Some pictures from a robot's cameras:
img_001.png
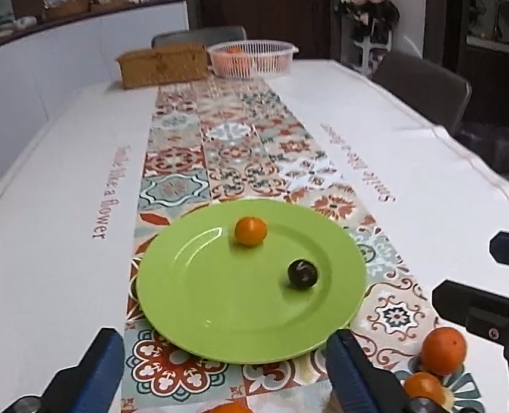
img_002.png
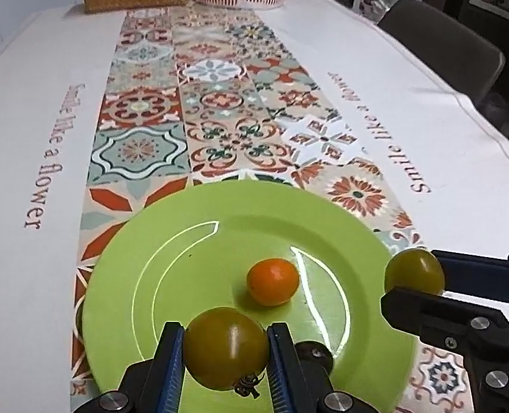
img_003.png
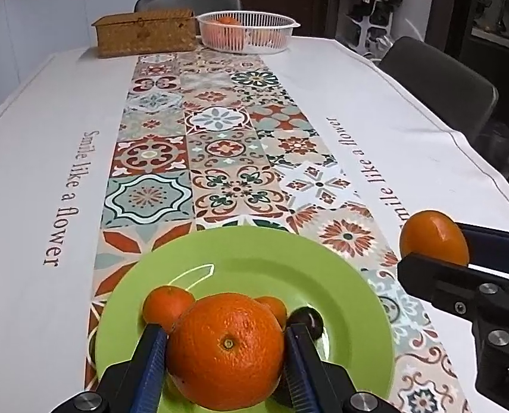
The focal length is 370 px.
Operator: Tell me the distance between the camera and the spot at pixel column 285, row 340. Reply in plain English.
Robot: Around 0.109 meters.
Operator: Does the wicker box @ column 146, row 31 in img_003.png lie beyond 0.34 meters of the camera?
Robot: Yep
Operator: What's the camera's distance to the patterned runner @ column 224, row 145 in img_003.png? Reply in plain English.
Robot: About 0.491 meters from the camera.
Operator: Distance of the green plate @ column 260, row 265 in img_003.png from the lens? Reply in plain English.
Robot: Approximately 0.315 meters.
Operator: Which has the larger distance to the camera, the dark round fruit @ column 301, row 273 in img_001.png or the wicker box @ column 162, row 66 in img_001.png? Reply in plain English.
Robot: My answer is the wicker box.
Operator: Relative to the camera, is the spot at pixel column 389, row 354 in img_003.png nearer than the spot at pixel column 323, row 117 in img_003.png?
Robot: Yep
